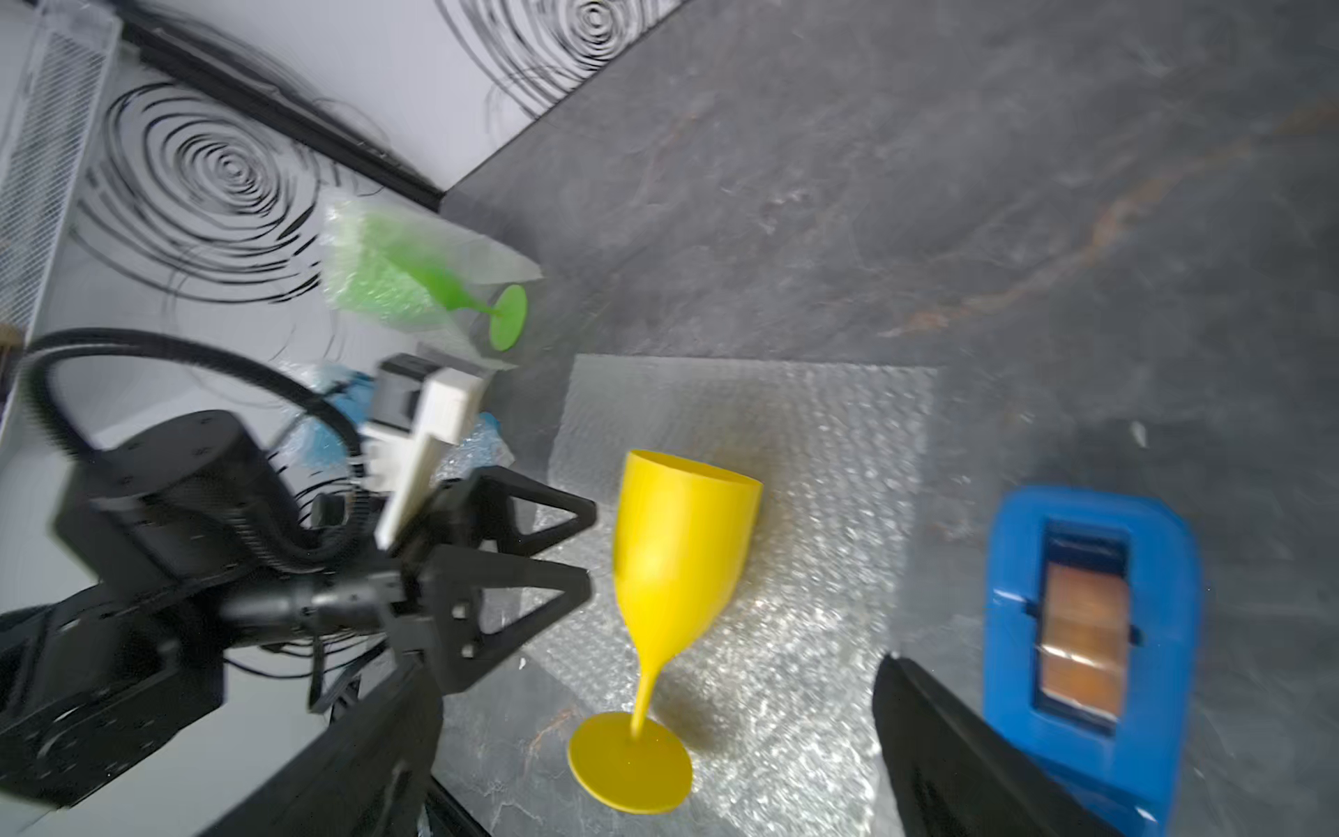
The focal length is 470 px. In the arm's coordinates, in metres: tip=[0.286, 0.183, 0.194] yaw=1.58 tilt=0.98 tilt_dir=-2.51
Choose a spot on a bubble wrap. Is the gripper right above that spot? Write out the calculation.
Bubble wrap: at (764, 695)
Spot straight below the gripper: (910, 612)
Error right in the image ≈ -0.083 m
Error up in the image ≈ -0.047 m
Image right, in the arm's axes = (cos(yaw), sin(yaw)) = (cos(1.58), sin(1.58)) = (-0.009, 1.000)
Image up, in the arm's axes = (-sin(yaw), cos(yaw)) = (-1.000, -0.009)
Move = error right × image right + error up × image up = -0.083 × (-0.009, 1.000) + (-0.047) × (-1.000, -0.009) = (0.048, -0.083) m
New position = tip + move = (0.286, 0.183) + (0.048, -0.083) = (0.334, 0.100) m
Distance to move = √(0.048² + (-0.083)²) = 0.096 m
Lined up (within 0.02 m)? 0.096 ≥ 0.02, so no
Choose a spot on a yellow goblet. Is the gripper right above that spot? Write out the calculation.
Yellow goblet: at (685, 503)
Spot straight below the gripper: (910, 612)
Error right in the image ≈ -0.086 m
Error up in the image ≈ 0.050 m
Image right, in the arm's axes = (cos(yaw), sin(yaw)) = (cos(1.58), sin(1.58)) = (-0.009, 1.000)
Image up, in the arm's axes = (-sin(yaw), cos(yaw)) = (-1.000, -0.009)
Move = error right × image right + error up × image up = -0.086 × (-0.009, 1.000) + 0.050 × (-1.000, -0.009) = (-0.049, -0.086) m
New position = tip + move = (0.286, 0.183) + (-0.049, -0.086) = (0.237, 0.097) m
Distance to move = √((-0.049)² + (-0.086)²) = 0.099 m
Lined up (within 0.02 m)? 0.099 ≥ 0.02, so no
